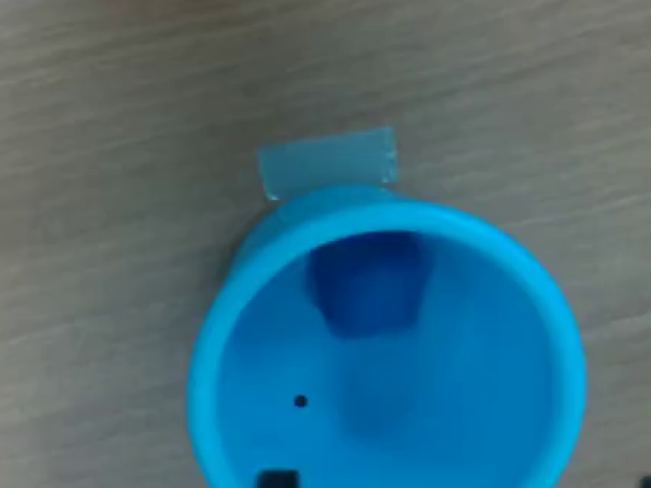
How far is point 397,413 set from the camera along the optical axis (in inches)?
11.70

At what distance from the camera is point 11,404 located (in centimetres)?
29.3

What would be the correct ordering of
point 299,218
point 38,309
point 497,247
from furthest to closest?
1. point 38,309
2. point 299,218
3. point 497,247

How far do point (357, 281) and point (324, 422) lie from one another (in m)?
0.06

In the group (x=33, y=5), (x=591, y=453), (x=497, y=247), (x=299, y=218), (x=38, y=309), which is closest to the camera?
(x=497, y=247)

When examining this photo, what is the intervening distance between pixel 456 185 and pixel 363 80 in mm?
46

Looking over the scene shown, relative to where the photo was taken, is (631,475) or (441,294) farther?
(631,475)

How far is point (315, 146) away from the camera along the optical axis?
285 mm

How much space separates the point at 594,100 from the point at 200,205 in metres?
0.13

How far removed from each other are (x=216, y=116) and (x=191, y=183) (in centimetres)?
2.3

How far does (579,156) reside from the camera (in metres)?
0.29

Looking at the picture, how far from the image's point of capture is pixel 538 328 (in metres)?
0.24

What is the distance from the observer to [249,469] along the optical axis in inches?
9.64

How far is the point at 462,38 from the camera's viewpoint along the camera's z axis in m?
0.28

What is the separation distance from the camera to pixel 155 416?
0.985 feet

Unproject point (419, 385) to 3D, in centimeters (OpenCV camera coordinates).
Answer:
(3.1, 4.6, 29.7)

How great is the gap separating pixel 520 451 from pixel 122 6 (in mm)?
171

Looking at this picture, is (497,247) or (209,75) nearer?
(497,247)

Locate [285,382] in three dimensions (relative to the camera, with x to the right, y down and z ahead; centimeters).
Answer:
(-1.3, 4.5, 29.6)

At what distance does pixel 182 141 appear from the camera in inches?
10.99

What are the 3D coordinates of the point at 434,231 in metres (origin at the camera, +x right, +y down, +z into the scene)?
(0.027, -0.003, 0.221)

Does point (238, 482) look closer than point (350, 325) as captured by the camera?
Yes

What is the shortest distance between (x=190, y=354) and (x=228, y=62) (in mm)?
97
